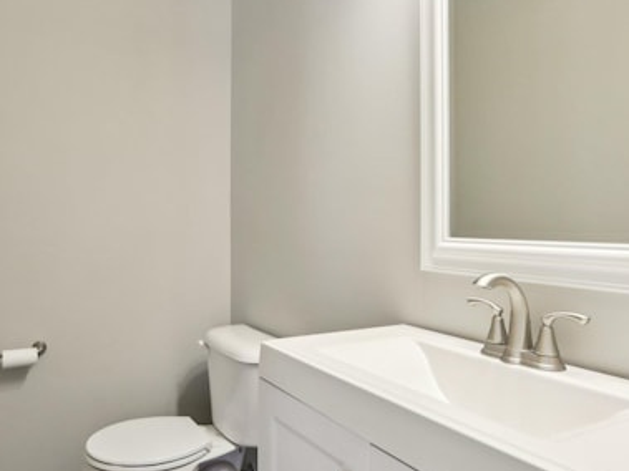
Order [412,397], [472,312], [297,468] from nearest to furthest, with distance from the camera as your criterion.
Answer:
1. [412,397]
2. [297,468]
3. [472,312]

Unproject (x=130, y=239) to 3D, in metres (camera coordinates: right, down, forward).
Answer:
(-0.80, 0.02, 1.96)

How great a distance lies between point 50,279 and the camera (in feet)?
5.88

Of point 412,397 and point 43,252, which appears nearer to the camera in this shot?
point 412,397

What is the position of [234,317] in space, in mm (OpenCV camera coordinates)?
(-381, 381, 2190)

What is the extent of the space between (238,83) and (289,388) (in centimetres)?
158

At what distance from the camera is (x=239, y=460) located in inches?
71.7

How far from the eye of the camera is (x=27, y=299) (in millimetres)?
1745

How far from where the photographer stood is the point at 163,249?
2.05 meters

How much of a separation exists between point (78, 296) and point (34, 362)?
30 cm

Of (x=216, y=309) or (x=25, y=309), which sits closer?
(x=25, y=309)

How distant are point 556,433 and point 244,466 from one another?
1504 millimetres

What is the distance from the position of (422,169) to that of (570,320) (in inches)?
18.7

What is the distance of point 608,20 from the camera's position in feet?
3.07

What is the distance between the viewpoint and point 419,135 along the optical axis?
127cm

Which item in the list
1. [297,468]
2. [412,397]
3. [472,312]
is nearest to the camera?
[412,397]

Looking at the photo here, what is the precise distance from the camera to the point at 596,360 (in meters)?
0.94

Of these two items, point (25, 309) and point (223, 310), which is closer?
point (25, 309)

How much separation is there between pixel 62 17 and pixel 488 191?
1.74 m

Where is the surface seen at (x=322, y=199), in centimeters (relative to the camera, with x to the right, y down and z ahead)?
(2, -12, 161)

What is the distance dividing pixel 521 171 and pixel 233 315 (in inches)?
58.2

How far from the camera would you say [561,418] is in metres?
0.88

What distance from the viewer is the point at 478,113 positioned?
3.85ft
